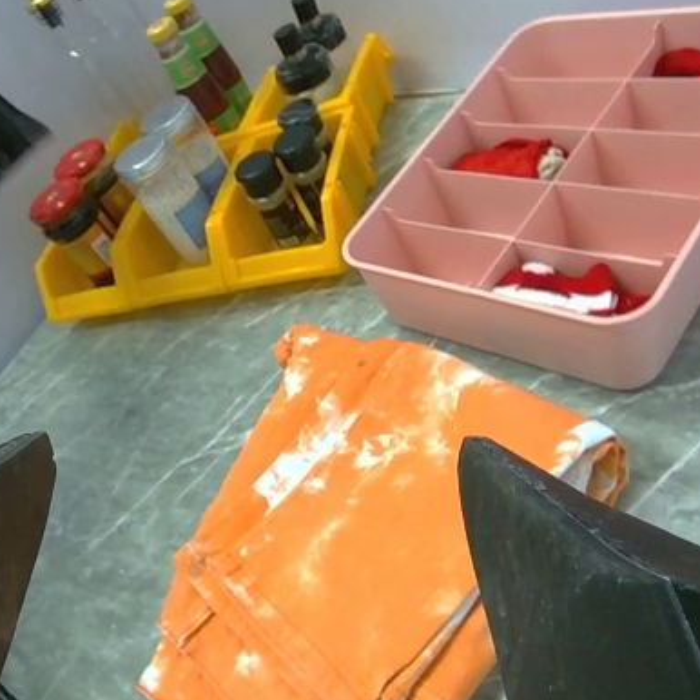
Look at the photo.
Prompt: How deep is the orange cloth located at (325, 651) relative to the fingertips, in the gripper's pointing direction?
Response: 0.054 meters.

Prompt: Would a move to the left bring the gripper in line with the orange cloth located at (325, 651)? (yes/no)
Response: No.

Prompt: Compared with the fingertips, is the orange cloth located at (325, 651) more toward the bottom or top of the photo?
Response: Bottom.

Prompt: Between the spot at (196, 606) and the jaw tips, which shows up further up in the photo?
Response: The jaw tips.

